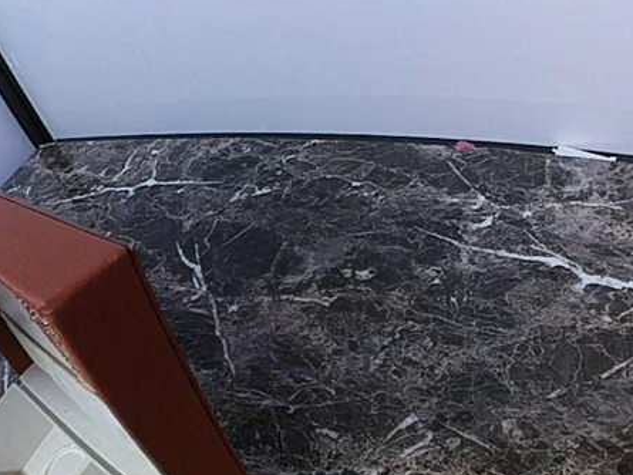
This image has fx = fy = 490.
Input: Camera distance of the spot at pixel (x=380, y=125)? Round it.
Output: 52 cm
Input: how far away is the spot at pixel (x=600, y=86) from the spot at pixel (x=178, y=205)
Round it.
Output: 44 cm
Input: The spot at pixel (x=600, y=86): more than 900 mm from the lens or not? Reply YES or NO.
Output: NO
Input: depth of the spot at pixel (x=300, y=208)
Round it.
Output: 45 cm
